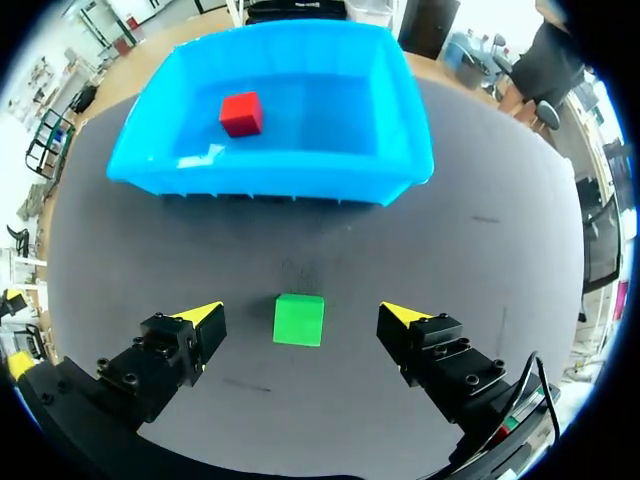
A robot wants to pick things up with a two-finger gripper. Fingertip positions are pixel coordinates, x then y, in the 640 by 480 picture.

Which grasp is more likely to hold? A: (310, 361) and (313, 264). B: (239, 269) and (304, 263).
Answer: A

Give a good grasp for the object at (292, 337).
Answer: [[266, 312], [337, 316]]

